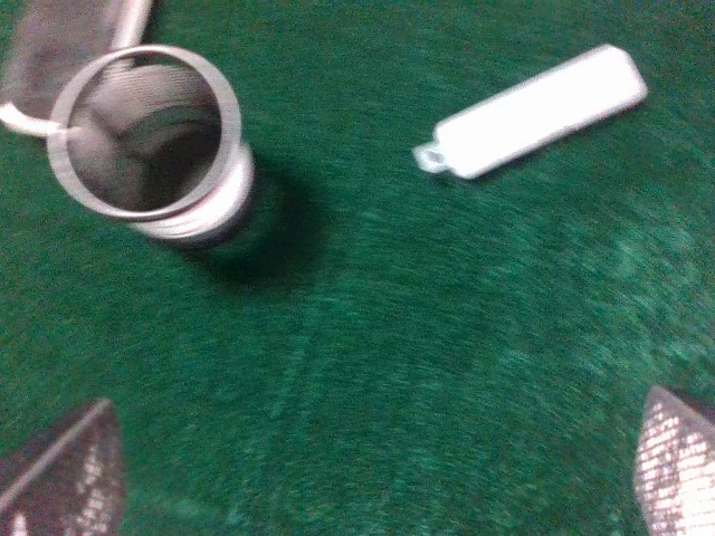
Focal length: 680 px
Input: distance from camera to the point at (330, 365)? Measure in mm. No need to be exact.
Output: 416mm
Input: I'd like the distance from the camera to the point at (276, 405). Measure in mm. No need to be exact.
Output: 411mm
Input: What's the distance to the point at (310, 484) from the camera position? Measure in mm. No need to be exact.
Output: 405mm
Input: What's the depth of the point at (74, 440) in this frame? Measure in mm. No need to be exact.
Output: 100mm
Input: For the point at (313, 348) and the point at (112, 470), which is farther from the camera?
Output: The point at (313, 348)
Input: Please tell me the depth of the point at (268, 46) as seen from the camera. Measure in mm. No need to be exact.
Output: 445mm
